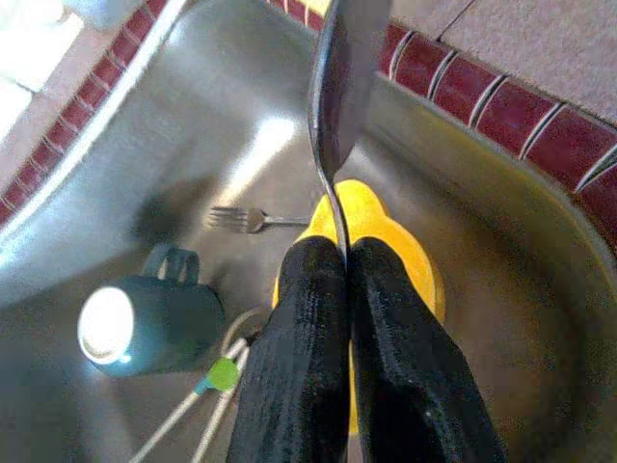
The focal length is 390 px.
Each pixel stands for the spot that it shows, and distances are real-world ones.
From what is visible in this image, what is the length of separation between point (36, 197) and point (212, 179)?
129 mm

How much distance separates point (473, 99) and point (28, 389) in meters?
0.397

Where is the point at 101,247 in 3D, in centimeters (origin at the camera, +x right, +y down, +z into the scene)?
(-17.5, 1.2, 32.2)

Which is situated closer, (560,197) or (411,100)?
(560,197)

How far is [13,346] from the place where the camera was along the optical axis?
0.320 m

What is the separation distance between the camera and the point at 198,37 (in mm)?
246

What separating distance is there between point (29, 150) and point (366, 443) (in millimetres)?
333

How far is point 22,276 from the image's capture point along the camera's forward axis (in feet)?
0.986

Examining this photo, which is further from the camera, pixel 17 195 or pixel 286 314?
pixel 17 195

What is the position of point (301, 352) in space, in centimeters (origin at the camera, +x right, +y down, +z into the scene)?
(-0.2, 1.9, 6.1)

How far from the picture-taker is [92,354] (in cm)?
28.1

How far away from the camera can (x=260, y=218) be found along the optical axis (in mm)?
341

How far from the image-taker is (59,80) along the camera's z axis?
30.2 cm

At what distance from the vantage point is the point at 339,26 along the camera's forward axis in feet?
0.301

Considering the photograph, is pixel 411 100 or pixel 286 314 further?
pixel 411 100

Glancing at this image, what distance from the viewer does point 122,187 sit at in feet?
0.978

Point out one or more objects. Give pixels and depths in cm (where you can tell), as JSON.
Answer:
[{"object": "sink", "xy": [116, 193], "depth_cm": 29.8}, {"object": "yellow dish", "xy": [395, 241]}, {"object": "metal spatula", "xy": [346, 78], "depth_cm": 10.1}]

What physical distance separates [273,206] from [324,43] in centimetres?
25.1
